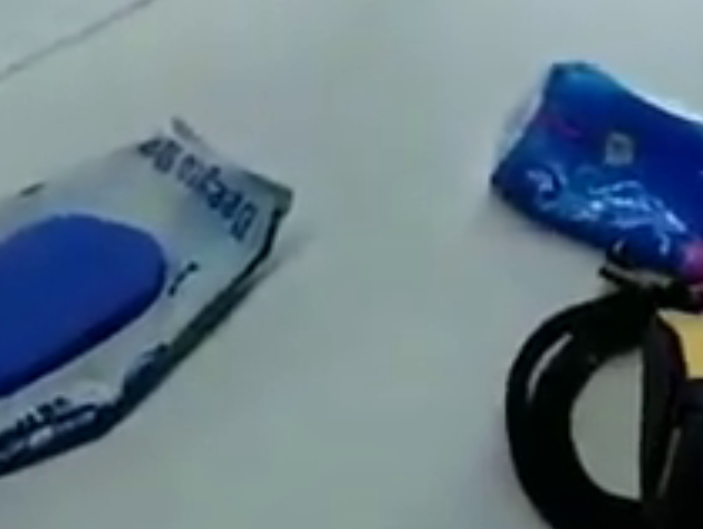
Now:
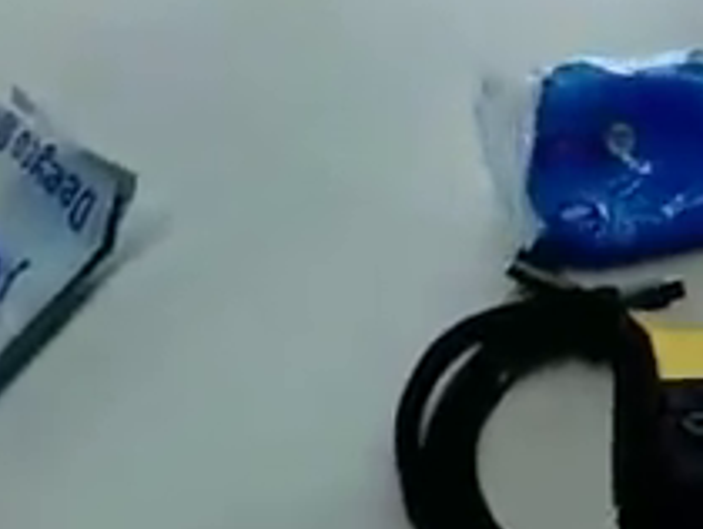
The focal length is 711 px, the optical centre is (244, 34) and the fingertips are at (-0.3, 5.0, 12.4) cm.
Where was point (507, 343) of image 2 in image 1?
[593, 332]
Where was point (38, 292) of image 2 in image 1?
[204, 291]
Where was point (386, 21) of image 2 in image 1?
[494, 59]
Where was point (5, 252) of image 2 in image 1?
[173, 257]
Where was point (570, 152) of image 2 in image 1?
[651, 170]
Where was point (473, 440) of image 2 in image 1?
[568, 417]
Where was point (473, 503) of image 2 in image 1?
[577, 470]
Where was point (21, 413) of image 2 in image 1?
[187, 396]
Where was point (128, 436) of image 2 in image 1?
[283, 411]
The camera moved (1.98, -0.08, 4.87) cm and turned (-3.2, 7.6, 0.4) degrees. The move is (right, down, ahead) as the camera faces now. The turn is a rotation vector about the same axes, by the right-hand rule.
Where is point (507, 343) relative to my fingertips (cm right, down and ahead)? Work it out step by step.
In image 1: (593, 332)
Lens distortion: too large to triangulate
Estimated depth ≈ 20.1 cm
Right of the camera ≈ 8.4 cm
Down from the camera ≈ 9.9 cm
Offset = (right, down, depth) − fingertips = (8.4, 9.9, 20.1) − (-0.3, 5.0, 12.4) = (8.7, 4.9, 7.7) cm
Between the fingers? no
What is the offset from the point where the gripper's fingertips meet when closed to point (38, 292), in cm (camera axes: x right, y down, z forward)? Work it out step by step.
In image 1: (204, 291)
Lens distortion: too large to triangulate
Estimated depth ≈ 22.8 cm
Right of the camera ≈ -7.2 cm
Down from the camera ≈ 9.0 cm
Offset = (right, down, depth) − fingertips = (-7.2, 9.0, 22.8) − (-0.3, 5.0, 12.4) = (-6.9, 4.0, 10.4) cm
Between the fingers? no
